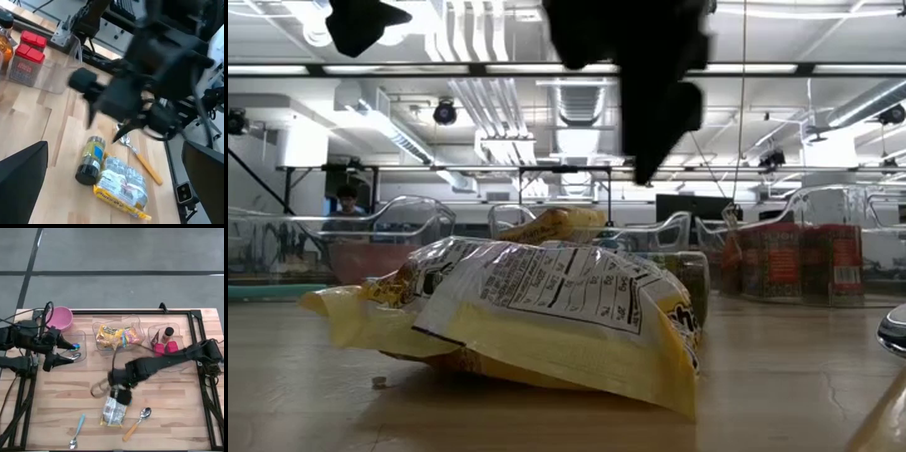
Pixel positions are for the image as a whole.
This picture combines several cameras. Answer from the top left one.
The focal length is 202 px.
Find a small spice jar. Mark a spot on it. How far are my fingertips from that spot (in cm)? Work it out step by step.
Where the fingertips would meet: pixel (117, 149), depth: about 11.0 cm
Small spice jar: pixel (89, 160), depth: about 41.6 cm
Ahead = object depth - fingertip depth = 41.6 - 11.0 = 30.6 cm
Right of the fingertips: about -3.0 cm
Down from the fingertips: about 7.6 cm
Total distance = sqrt(ahead^2 + right^2 + down^2) = sqrt(30.6^2 + (-3.0)^2 + 7.6^2) = 31.7 cm
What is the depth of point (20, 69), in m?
0.49
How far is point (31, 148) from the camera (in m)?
0.09
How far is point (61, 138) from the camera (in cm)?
47.3
